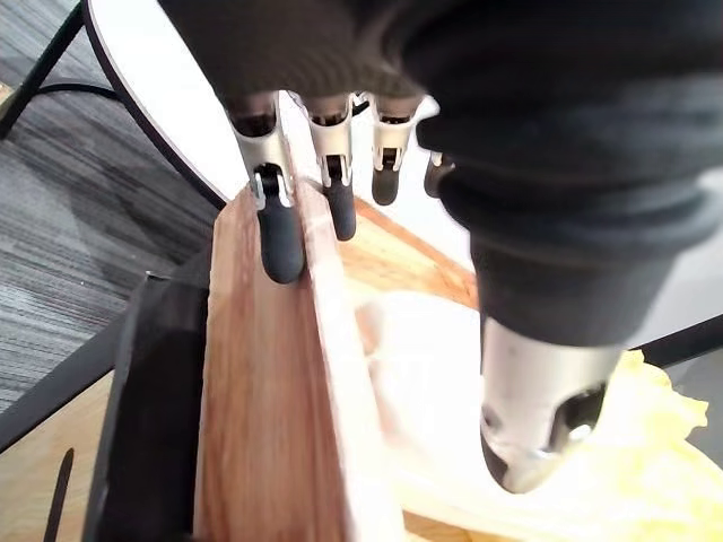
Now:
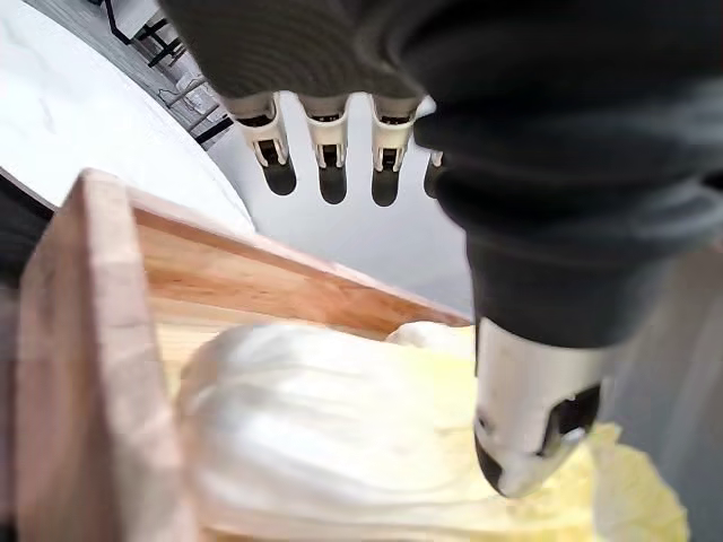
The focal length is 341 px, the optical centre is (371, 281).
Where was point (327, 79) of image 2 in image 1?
on the gripper
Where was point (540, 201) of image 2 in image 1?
on the gripper
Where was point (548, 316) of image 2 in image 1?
on the gripper
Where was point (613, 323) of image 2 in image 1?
on the gripper
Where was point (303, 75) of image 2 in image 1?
on the gripper
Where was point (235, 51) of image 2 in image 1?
on the gripper
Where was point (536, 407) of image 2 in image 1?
on the gripper
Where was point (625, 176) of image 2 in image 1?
on the gripper
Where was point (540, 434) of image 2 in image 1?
on the gripper
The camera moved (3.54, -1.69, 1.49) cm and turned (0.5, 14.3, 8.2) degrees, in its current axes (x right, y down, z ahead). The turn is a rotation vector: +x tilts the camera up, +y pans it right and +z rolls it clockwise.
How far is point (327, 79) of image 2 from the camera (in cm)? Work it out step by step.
Same point in image 1: it moves with the camera, so can't triangulate
Depth ≈ 7.9 cm
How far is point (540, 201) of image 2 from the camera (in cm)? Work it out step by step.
Same point in image 1: it moves with the camera, so can't triangulate
Depth ≈ 5.4 cm
